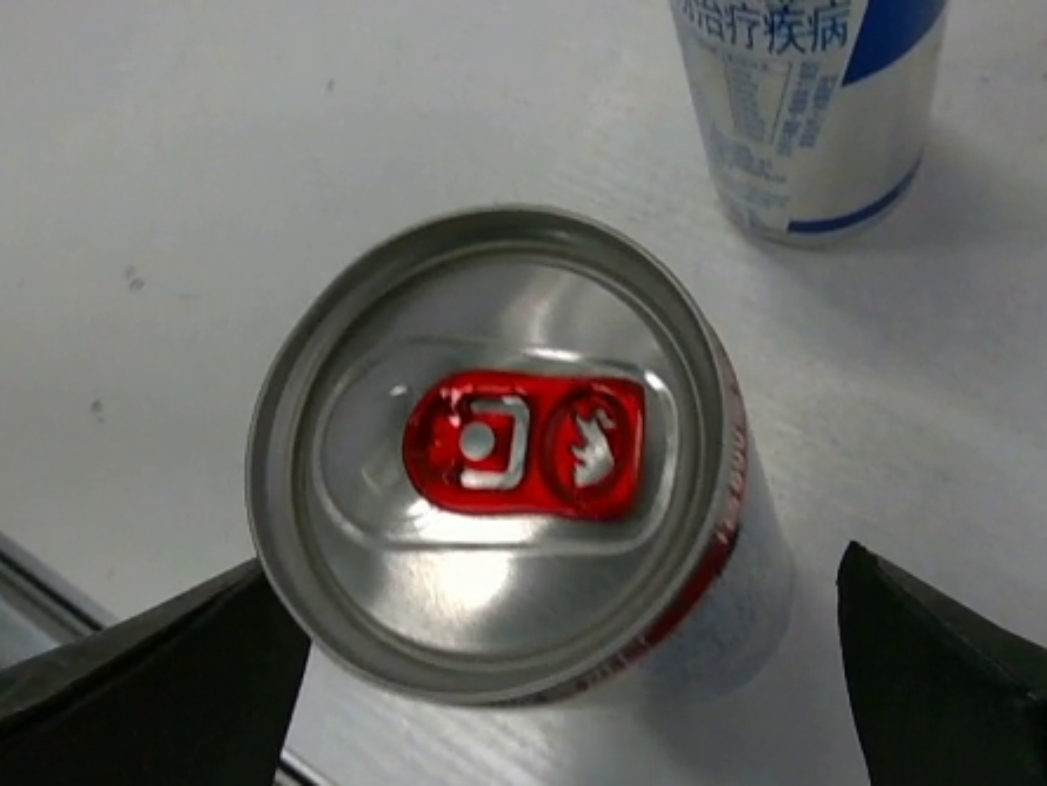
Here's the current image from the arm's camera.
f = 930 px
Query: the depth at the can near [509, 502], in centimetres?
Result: around 9.1 cm
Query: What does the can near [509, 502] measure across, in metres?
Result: around 0.052 m
